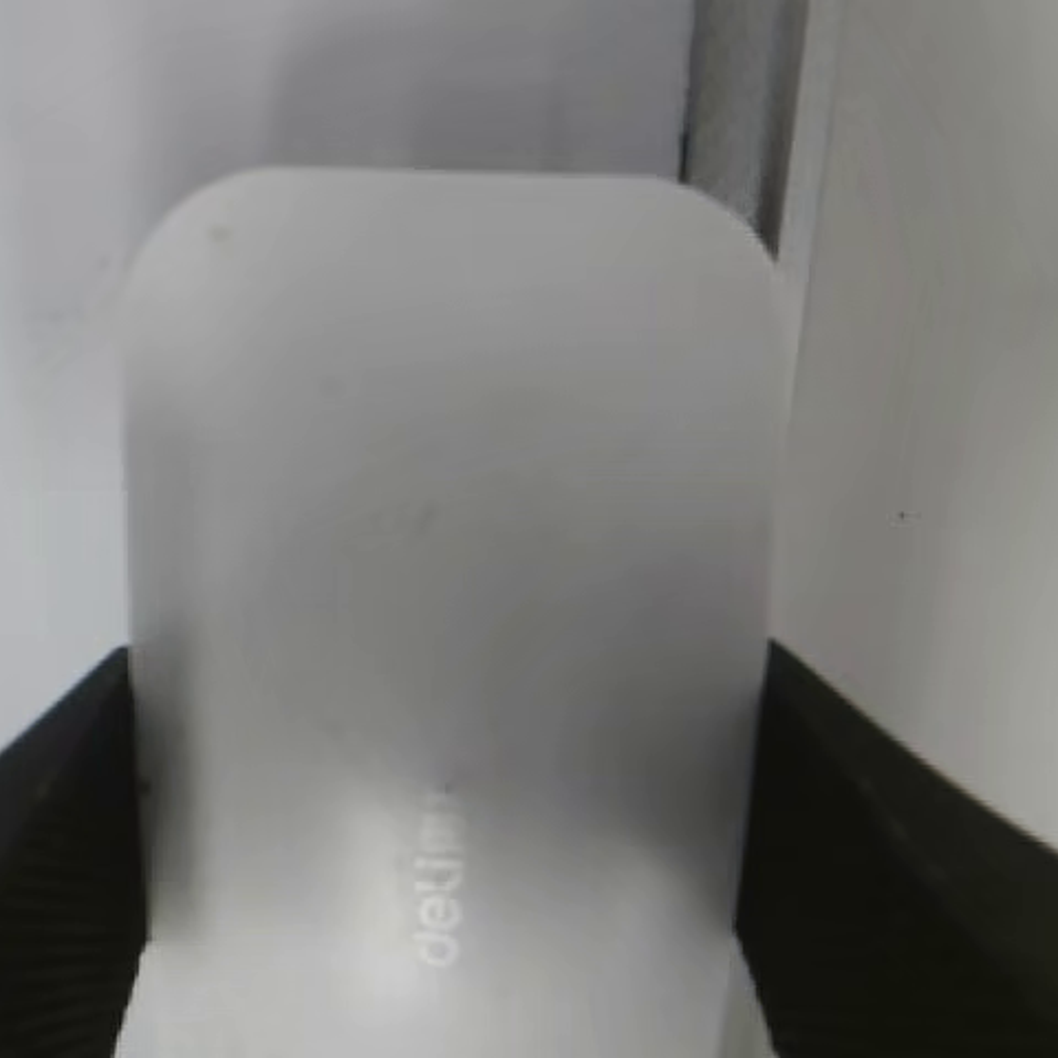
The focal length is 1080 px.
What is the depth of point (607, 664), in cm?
10.2
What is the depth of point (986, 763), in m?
0.177
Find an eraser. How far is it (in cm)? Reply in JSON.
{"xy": [446, 598], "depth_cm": 10.1}
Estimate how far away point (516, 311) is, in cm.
9.6
